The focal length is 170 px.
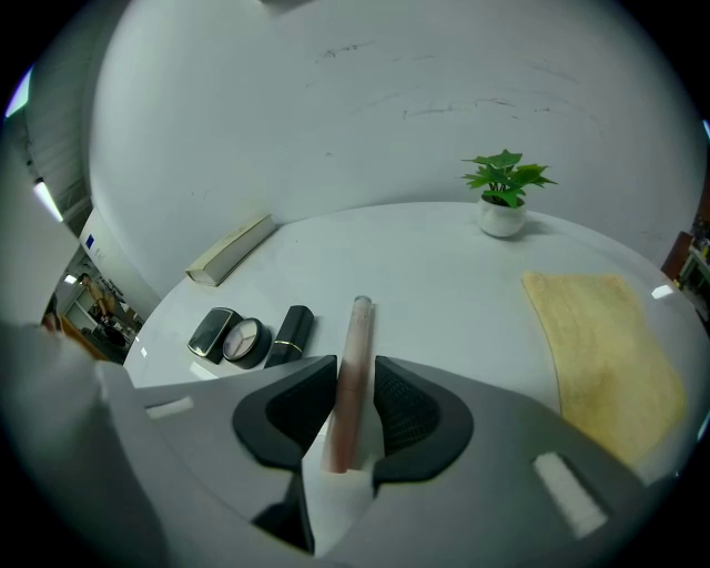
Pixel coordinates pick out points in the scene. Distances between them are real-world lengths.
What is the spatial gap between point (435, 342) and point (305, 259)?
208 millimetres

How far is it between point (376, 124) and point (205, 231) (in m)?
0.669

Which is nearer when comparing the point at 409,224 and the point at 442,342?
the point at 442,342

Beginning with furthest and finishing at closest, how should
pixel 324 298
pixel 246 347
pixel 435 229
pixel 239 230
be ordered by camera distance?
pixel 239 230 > pixel 435 229 > pixel 324 298 > pixel 246 347

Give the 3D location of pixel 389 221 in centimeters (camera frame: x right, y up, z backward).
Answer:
(5.7, 9.6, -26.6)

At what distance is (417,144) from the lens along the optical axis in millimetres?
248

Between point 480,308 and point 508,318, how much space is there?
2.4 cm

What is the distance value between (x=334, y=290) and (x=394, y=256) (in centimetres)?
8.0

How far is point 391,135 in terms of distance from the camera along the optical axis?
24.7cm

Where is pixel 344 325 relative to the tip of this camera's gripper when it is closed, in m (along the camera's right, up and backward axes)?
(-0.003, 0.013, -0.036)

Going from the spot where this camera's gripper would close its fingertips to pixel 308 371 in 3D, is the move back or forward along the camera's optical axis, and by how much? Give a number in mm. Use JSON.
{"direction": "back", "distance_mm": 26}

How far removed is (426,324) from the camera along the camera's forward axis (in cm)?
12.2

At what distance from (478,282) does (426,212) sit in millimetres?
171

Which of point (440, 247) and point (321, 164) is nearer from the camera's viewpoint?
point (440, 247)

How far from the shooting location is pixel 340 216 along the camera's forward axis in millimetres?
344

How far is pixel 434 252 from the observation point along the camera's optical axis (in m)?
0.181

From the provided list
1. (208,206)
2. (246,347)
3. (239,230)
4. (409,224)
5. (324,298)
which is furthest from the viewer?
(208,206)

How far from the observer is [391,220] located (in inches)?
10.56

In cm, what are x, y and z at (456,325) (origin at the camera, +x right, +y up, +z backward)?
(7.6, -3.5, -11.3)

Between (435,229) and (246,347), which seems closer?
(246,347)

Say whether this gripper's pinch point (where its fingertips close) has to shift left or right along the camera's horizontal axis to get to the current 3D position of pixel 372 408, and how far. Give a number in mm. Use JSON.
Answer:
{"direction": "right", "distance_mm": 18}

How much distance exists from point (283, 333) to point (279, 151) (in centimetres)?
38.0

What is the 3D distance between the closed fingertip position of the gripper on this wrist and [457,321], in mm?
88

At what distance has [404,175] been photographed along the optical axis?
0.960ft

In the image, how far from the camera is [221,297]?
0.241 m

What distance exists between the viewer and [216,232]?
1.621ft

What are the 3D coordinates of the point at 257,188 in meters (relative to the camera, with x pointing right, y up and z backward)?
(-0.250, 0.233, -0.361)
